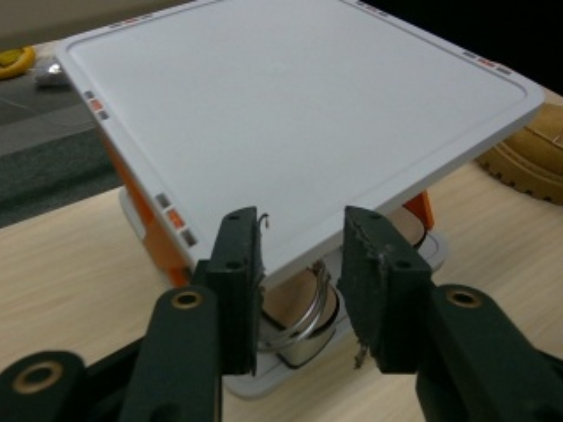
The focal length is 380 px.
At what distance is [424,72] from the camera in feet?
0.83

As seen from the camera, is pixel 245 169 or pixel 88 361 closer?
pixel 245 169

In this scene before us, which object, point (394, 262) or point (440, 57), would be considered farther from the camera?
point (440, 57)

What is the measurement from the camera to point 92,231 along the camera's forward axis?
1.241ft

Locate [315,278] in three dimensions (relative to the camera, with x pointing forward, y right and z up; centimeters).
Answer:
(25.7, 2.3, -4.5)

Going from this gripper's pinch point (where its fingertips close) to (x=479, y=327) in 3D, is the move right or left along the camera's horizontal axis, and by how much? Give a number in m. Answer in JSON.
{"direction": "right", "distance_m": 0.026}

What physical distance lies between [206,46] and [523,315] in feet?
1.11

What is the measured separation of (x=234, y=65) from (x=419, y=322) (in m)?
0.22

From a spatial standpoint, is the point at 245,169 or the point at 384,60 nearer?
the point at 245,169

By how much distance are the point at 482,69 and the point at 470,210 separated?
0.19 metres

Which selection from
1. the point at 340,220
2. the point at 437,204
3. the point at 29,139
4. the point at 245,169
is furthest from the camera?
the point at 29,139

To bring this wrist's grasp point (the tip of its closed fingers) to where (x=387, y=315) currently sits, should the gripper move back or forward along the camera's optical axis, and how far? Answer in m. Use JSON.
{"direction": "back", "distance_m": 0.037}

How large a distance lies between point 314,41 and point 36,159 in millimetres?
1381

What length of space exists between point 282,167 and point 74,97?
1689 mm

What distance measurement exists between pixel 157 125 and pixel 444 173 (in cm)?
16.0

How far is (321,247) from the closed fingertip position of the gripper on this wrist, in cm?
5.5

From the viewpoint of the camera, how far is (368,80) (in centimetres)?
24.8

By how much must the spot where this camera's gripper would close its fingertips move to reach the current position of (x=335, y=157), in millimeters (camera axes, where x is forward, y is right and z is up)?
(87, 22, 36)

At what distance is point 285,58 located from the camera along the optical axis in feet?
0.86

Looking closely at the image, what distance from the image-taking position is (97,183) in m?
1.26

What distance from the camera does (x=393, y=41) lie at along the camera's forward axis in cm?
28.0

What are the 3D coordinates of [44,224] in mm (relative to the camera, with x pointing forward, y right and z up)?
(383, -243, -14)

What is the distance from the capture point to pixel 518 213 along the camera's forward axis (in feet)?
1.32

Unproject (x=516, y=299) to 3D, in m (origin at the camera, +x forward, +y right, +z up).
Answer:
(0.340, 0.207, -0.078)

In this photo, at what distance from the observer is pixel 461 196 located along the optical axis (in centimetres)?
41.6

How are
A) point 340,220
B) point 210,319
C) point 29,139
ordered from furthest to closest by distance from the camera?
point 29,139 → point 340,220 → point 210,319

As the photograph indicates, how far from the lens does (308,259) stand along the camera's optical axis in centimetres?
16.6
